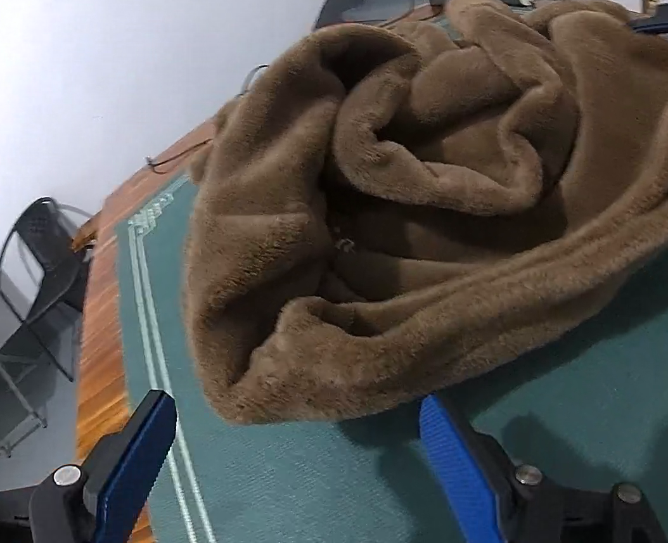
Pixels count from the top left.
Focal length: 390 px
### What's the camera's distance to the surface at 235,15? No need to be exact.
163 centimetres

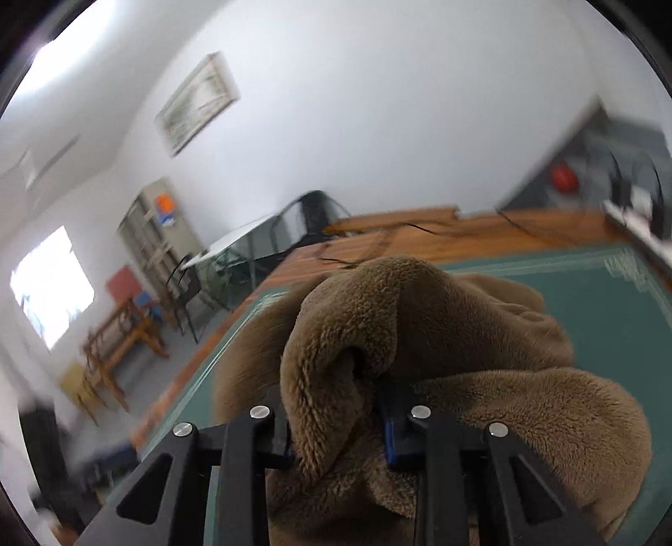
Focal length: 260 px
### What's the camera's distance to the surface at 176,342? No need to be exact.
241 centimetres

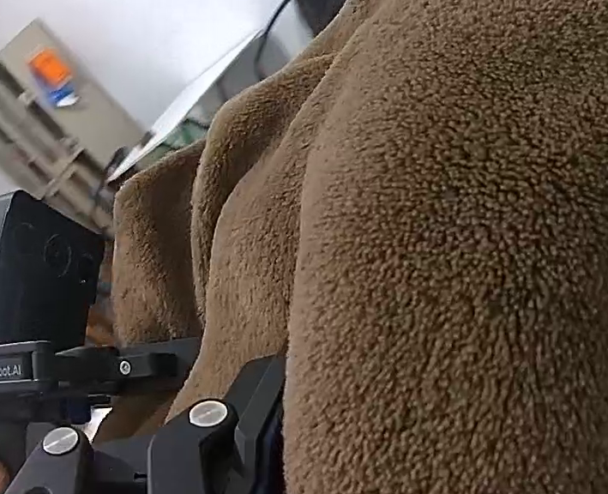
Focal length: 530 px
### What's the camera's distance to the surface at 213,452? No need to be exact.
8 centimetres

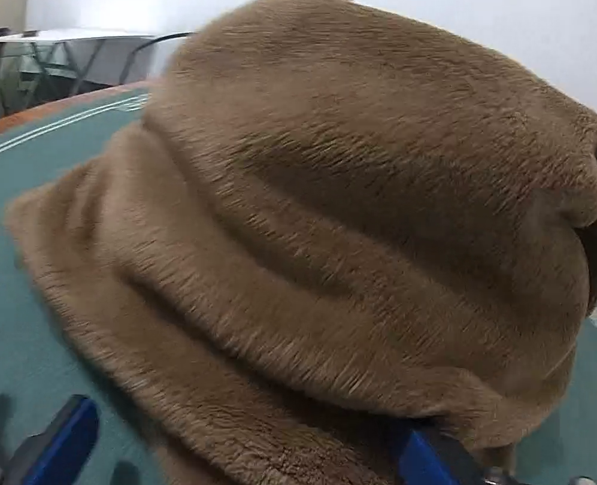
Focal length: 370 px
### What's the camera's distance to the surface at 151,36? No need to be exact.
185 centimetres

